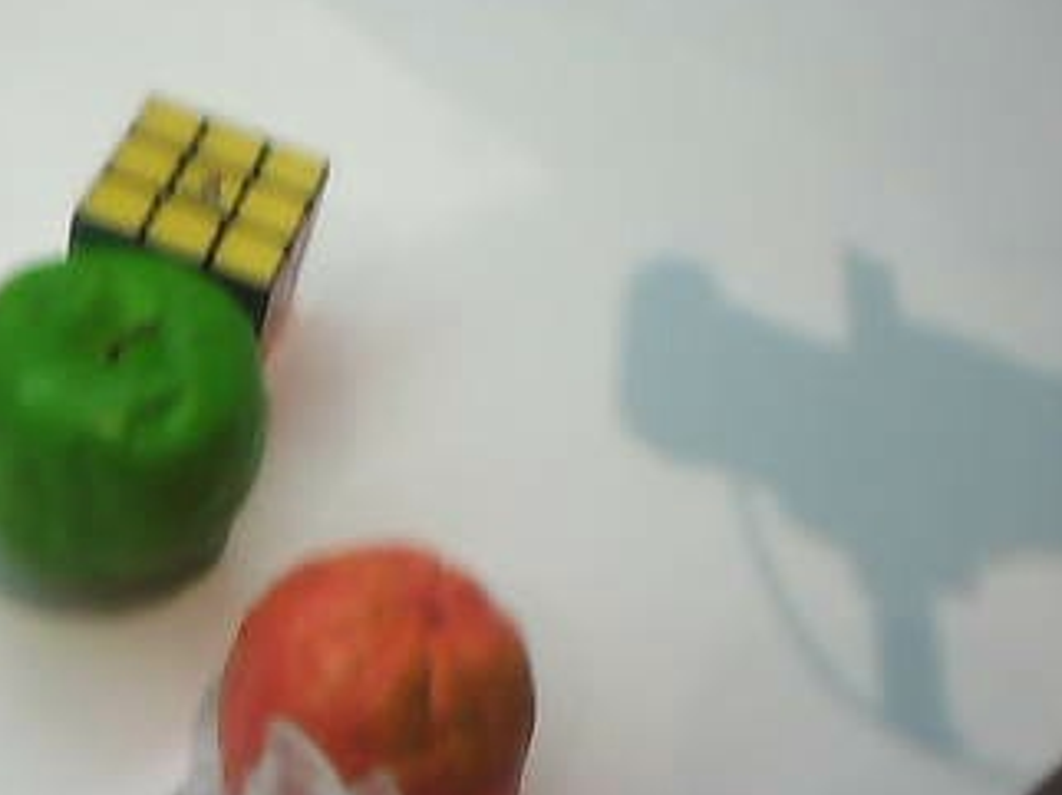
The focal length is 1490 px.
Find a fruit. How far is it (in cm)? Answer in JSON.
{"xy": [374, 648], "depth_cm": 31.5}
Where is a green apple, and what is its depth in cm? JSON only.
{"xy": [103, 430], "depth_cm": 33.9}
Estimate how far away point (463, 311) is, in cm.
49.1
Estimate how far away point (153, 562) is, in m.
0.363
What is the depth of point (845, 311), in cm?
54.0
